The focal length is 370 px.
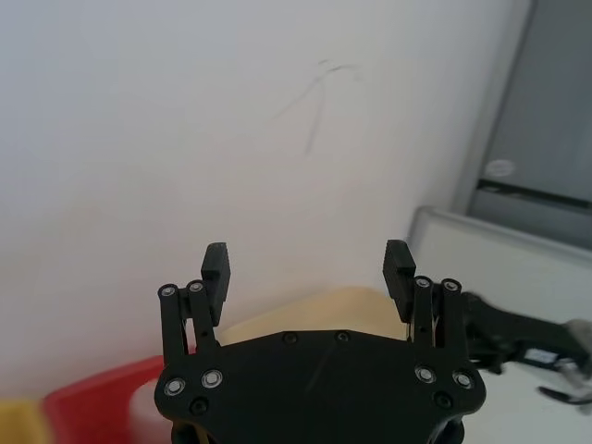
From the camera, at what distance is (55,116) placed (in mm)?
298

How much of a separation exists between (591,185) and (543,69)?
0.36 metres

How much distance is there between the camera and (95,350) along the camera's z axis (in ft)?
1.25

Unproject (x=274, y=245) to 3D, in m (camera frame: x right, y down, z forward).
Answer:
(-0.032, 0.035, 0.567)

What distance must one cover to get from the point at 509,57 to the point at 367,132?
75.1cm

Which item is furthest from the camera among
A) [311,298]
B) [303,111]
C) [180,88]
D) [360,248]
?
[360,248]

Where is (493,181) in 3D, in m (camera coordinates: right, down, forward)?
(0.643, -0.134, 1.172)

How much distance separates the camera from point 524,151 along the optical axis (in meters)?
1.11

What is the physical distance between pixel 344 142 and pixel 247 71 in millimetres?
235

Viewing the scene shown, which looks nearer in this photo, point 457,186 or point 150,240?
point 150,240

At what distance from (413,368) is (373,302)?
609 millimetres

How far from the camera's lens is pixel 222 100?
1.362 ft

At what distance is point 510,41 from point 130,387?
1.28 m

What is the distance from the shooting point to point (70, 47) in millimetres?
294

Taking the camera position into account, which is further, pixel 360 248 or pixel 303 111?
pixel 360 248

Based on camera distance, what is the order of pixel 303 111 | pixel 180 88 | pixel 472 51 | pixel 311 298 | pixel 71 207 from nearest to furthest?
pixel 71 207
pixel 180 88
pixel 303 111
pixel 311 298
pixel 472 51

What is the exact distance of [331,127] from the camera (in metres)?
0.57

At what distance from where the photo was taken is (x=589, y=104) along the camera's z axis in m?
1.02

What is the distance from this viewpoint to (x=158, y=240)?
40.8cm

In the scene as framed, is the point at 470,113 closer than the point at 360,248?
No

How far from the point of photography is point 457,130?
980mm

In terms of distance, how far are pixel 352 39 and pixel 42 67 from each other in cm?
41.8

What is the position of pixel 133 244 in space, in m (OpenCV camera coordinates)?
(-0.172, 0.023, 0.385)
